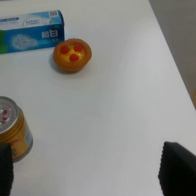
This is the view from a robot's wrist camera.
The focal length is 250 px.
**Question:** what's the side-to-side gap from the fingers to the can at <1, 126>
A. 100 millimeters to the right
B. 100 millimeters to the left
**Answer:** B

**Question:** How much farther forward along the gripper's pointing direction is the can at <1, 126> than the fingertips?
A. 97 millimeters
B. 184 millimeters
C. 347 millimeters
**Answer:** B

